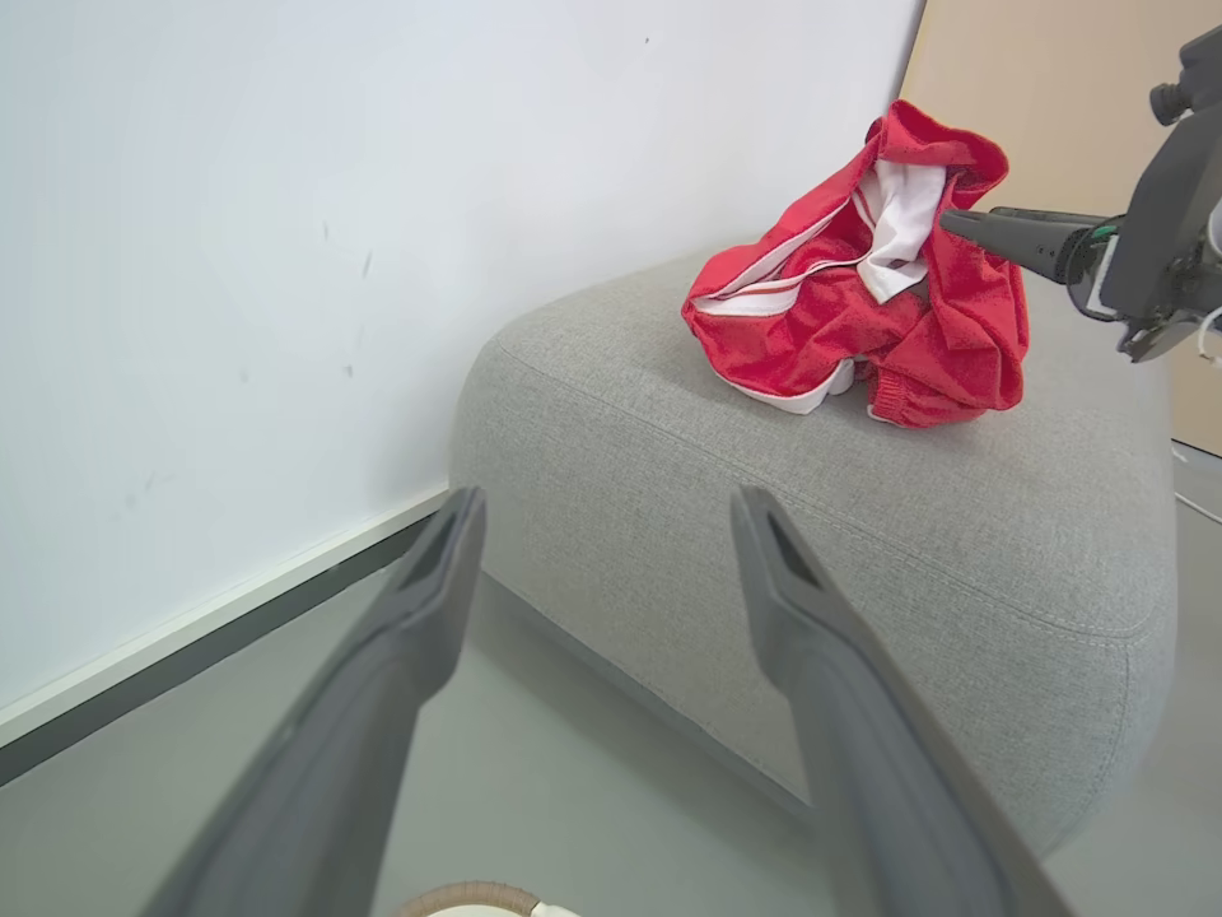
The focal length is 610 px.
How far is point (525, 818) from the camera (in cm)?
51.2
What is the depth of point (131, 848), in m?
0.445
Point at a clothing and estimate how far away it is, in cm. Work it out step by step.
Location: (815, 313)
Edges: (803, 196), (986, 409)
Span in pixels = √((986 − 803)² + (409 − 196)²) = 281 px
Actual span ≈ 18.6 cm
Depth = focal length × actual span ÷ span in pixels = 610 × 18.6 ÷ 281 = 40.4 cm
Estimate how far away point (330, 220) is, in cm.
49.5
